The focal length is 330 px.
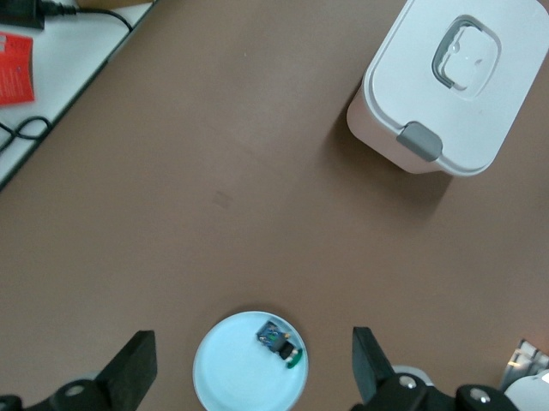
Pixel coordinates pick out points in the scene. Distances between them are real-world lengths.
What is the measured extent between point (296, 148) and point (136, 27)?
34.1cm

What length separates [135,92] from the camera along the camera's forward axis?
553 millimetres

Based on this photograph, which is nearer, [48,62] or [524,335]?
[48,62]

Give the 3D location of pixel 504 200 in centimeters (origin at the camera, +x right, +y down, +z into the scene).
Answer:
(45.7, -1.7, 66.2)

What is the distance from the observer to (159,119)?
0.557 meters

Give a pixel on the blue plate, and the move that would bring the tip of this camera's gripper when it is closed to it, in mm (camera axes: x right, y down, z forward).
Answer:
[231, 378], offset (-66, 217, 381)

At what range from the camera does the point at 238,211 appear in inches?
22.39

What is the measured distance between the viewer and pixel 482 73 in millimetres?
486

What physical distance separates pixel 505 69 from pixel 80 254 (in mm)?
712

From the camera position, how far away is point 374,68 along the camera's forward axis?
1.503 ft

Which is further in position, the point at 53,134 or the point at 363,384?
the point at 53,134

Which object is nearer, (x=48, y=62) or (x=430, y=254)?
(x=48, y=62)

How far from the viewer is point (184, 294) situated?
0.543 m

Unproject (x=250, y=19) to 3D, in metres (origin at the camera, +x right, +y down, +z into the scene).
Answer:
(-0.048, -0.344, 0.597)

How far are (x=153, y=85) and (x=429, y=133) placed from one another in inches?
17.50

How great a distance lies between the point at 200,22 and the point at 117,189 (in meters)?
0.325

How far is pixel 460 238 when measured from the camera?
0.638 meters

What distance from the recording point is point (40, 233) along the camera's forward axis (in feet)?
1.685
